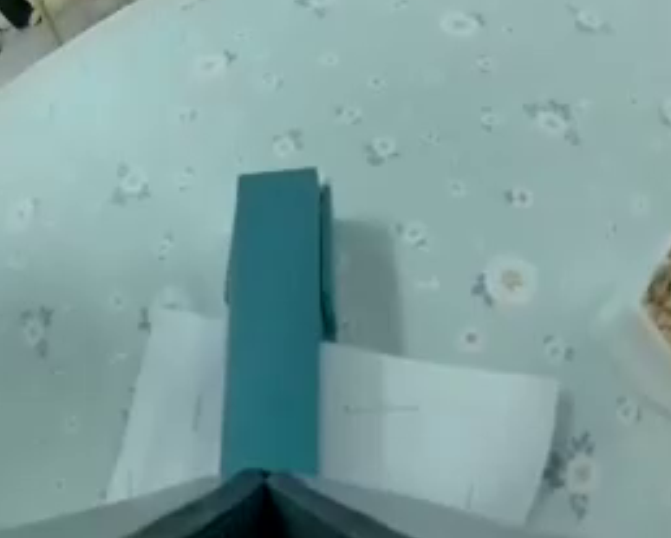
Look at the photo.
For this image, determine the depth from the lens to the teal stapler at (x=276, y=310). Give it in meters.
Depth: 0.113 m.
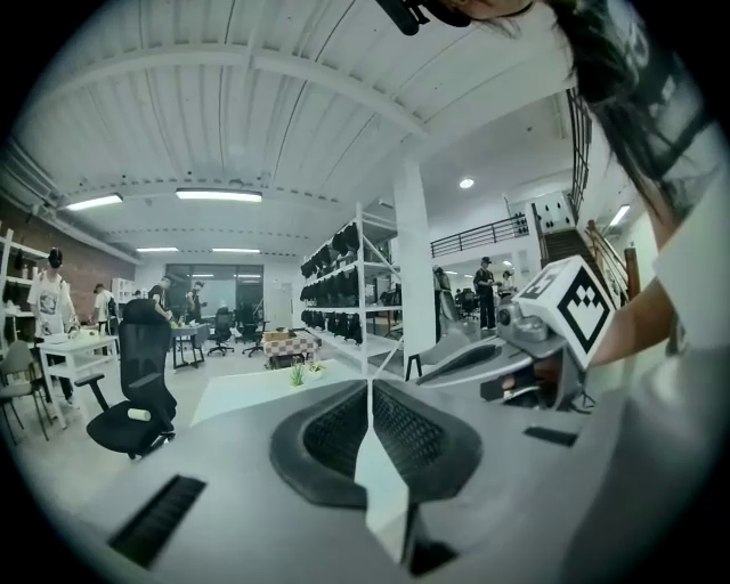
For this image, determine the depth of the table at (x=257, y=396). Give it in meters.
Depth: 0.505 m.
